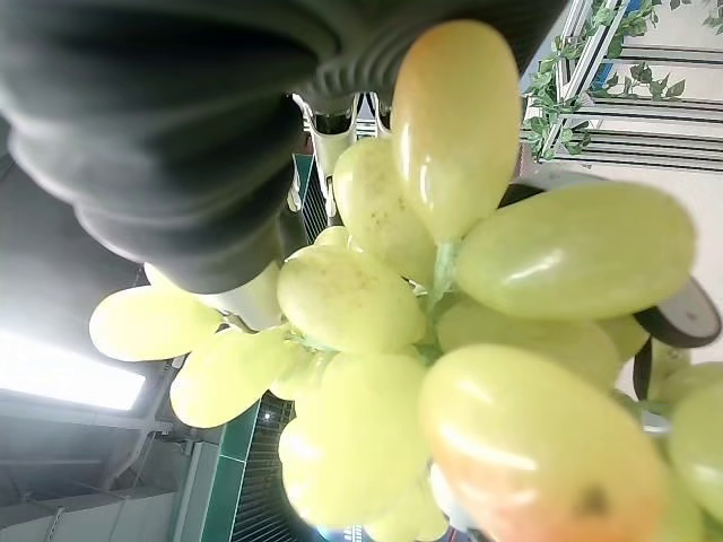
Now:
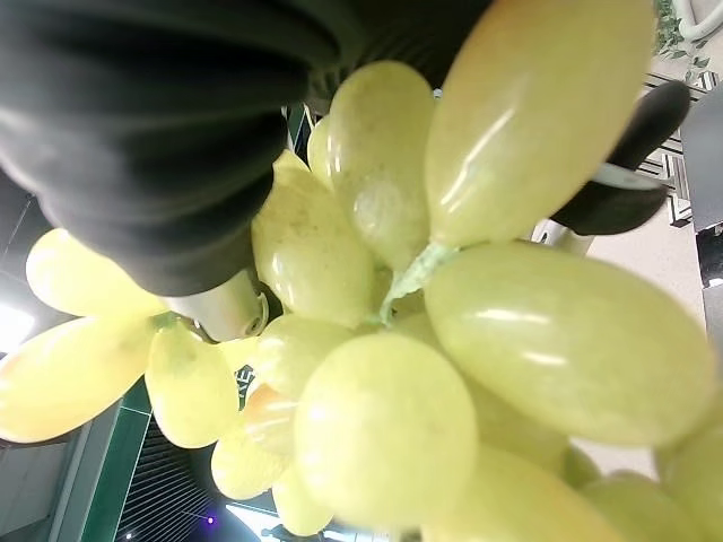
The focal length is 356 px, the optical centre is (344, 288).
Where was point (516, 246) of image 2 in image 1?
moved
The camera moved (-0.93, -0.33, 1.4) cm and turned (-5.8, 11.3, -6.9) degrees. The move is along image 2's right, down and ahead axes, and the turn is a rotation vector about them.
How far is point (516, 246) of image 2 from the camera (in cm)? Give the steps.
Same point in image 1: it moved, so can't triangulate
Depth by eye ≈ 7.1 cm
